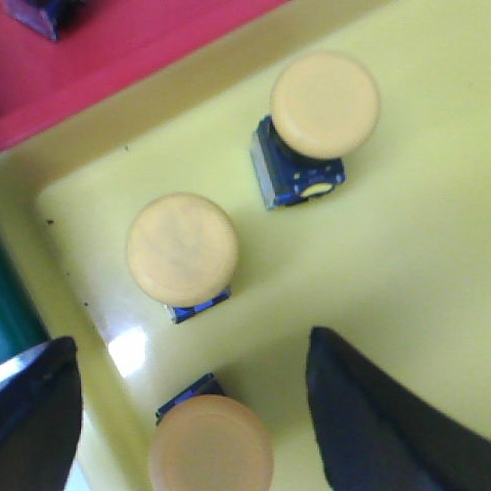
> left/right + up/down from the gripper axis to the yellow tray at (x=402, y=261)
Shift 98 millimeters to the right and 27 millimeters down.
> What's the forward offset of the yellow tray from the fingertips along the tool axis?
Approx. 126 millimeters.
